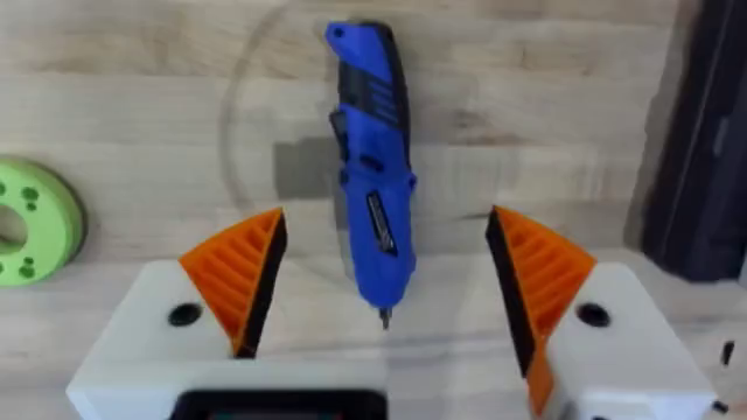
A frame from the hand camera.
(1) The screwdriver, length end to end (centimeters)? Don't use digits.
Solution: Twenty-one centimetres.
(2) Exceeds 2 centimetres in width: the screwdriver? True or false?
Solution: True.
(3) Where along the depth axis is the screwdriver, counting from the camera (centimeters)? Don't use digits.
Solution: Twenty-nine centimetres.
